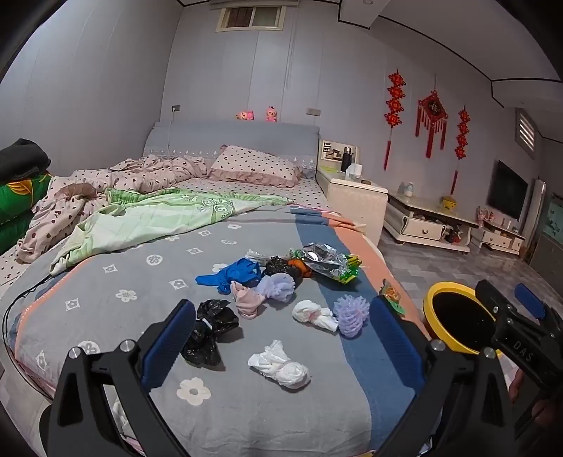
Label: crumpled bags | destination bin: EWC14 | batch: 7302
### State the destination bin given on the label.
EWC14

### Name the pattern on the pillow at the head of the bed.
Small dark spots

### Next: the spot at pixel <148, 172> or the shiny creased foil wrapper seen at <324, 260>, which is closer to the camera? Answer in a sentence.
For the spot at pixel <148, 172> versus the shiny creased foil wrapper seen at <324, 260>, closer to the camera is the shiny creased foil wrapper seen at <324, 260>.

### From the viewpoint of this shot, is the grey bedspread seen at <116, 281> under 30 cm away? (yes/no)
no

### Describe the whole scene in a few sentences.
A large bed in a high-walled bedroom has crumpled bags and wrappers scattered over its grey cover, with dark gripper arms in the foreground. Red ornaments hang on the wall to the right, above low cabinets and near a dark screen. A yellow-rimmed round container stands beside the bed.

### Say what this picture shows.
The picture shows a bedroom with crumpled bags and wrappers spread across a bed in front of dark gripper arms.

